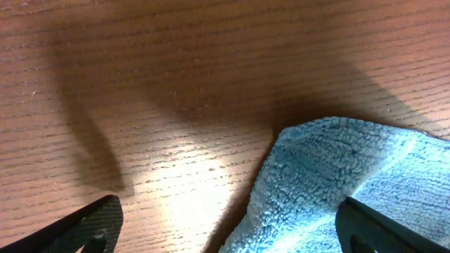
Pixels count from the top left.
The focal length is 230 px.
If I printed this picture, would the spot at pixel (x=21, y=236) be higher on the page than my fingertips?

no

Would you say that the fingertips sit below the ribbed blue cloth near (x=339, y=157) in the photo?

yes

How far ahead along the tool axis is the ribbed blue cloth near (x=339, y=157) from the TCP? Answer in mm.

approximately 14 millimeters

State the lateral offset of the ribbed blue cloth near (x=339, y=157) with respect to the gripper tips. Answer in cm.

right by 5.1 centimeters

